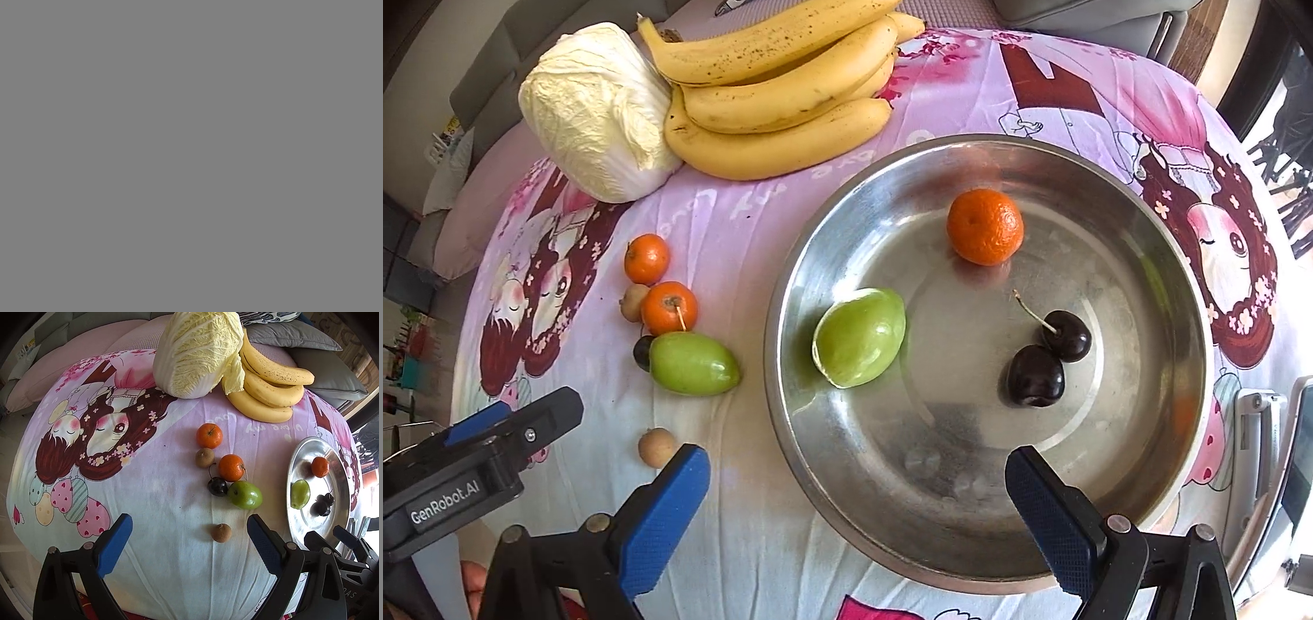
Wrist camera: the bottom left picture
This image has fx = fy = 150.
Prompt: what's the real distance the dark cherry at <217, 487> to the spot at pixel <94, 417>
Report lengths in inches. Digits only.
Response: 9.9

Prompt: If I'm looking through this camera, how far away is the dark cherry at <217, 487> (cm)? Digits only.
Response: 18.1

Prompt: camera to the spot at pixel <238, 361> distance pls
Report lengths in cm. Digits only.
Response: 13.2

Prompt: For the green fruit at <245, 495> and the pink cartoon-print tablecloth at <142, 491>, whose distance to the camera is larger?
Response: pink cartoon-print tablecloth

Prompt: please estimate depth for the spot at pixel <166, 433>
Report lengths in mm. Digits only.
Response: 212

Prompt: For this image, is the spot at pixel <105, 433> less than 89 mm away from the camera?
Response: No.

